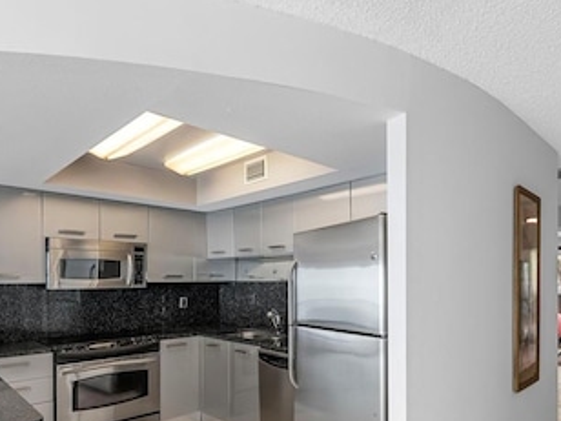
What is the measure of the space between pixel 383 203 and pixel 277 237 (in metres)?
1.14

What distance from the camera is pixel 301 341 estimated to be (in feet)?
8.03

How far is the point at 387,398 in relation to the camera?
71.4 inches

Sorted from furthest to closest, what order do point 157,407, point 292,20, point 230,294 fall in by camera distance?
1. point 230,294
2. point 157,407
3. point 292,20

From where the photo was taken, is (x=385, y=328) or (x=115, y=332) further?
(x=115, y=332)

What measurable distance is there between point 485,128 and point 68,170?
2975mm

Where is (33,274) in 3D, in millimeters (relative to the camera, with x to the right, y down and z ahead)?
(-1876, 543, 3579)

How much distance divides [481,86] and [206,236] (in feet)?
10.0

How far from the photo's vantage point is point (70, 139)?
2445 millimetres

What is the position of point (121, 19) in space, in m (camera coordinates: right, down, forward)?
(-0.49, -0.59, 1.58)

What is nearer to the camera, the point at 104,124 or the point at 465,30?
the point at 465,30

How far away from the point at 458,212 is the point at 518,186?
0.74 metres

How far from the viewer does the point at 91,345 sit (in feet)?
11.5

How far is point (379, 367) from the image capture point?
185cm

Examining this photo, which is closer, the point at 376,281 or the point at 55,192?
the point at 376,281

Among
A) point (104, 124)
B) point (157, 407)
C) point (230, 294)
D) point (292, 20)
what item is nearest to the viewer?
point (292, 20)

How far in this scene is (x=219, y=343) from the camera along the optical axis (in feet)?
12.5

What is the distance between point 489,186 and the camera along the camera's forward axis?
2233 millimetres

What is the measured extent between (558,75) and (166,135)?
247 centimetres

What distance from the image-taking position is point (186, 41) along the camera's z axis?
162 cm

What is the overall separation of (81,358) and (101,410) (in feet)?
1.47

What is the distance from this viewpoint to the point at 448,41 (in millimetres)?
1844

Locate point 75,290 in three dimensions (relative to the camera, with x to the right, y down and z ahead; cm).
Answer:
(-178, 76, 402)
